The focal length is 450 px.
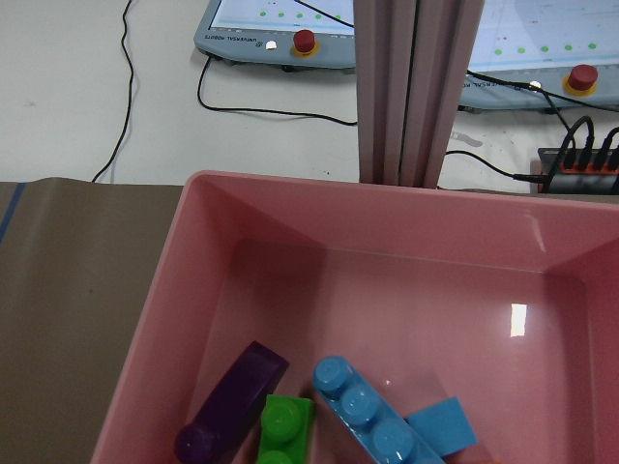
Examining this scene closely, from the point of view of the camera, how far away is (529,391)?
333 mm

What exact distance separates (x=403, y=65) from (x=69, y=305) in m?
0.36

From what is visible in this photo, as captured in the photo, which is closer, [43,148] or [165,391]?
[165,391]

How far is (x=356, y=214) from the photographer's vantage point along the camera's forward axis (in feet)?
1.12

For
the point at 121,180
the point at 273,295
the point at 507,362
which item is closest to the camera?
the point at 507,362

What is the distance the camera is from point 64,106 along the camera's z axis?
2.215 feet

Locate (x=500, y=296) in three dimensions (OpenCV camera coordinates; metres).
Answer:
(0.155, 0.054, 0.365)

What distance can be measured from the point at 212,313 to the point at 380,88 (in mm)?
233

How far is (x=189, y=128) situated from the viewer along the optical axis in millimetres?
627

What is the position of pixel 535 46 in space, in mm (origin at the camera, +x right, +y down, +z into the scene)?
(287, -235, 570)

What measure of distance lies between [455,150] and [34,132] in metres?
0.60

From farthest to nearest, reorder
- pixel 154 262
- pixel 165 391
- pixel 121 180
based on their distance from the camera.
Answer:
pixel 121 180, pixel 154 262, pixel 165 391

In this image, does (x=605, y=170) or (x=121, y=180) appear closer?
(x=605, y=170)

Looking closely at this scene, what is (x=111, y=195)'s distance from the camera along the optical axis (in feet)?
1.51

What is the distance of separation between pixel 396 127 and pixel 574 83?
0.36 m

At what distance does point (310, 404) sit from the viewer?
32.5 centimetres

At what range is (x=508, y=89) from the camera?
0.54m

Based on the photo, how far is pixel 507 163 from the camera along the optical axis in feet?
1.77

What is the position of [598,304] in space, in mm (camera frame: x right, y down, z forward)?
(219, 57, 340)

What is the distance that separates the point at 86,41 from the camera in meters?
0.73

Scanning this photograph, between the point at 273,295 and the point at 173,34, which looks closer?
the point at 273,295

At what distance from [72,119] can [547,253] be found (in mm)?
650

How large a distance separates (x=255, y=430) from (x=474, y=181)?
372mm
